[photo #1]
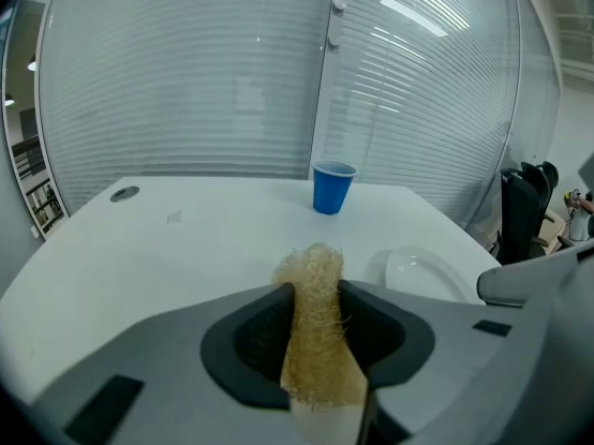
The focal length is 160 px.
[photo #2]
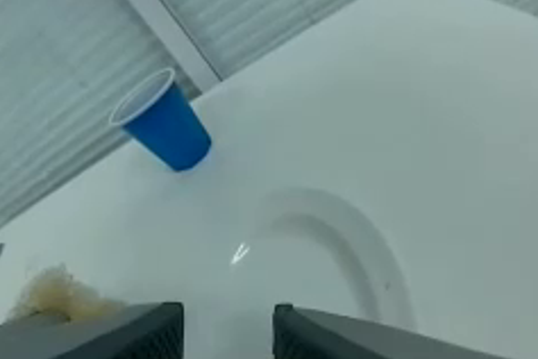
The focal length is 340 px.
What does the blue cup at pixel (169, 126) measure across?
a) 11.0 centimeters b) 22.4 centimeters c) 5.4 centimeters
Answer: c
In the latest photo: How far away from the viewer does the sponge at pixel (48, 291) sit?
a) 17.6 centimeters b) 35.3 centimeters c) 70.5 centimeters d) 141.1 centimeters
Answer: a
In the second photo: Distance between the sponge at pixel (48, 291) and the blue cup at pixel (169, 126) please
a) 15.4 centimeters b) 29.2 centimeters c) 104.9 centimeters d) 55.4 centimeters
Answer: a
